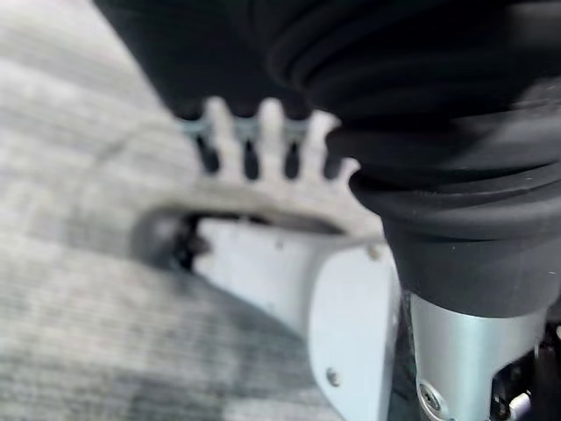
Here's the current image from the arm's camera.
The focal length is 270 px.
(1) Which of point 507,336 and point 325,318 is the camera farther from?
A: point 507,336
B: point 325,318
Solution: B
(2) Of point 388,346 and point 536,261, which is a longer way from the camera?
A: point 388,346
B: point 536,261
Solution: A
(3) I'd like the distance from the camera to point 333,74.
A: 12.7cm
B: 25.6cm
C: 3.1cm
D: 6.2cm
Solution: D
